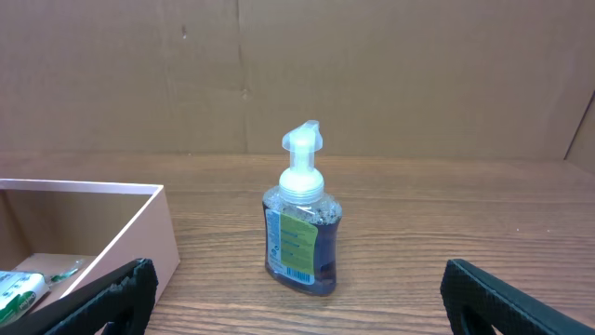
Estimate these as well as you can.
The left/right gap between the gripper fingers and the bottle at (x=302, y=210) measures 0.6 cm to the right.
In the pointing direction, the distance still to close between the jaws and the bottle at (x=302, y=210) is 16.2 cm.
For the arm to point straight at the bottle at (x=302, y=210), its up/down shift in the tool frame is 8.0 cm down.
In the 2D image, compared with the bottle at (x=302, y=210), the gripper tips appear lower.
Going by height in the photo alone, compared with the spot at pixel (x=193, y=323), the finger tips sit higher.
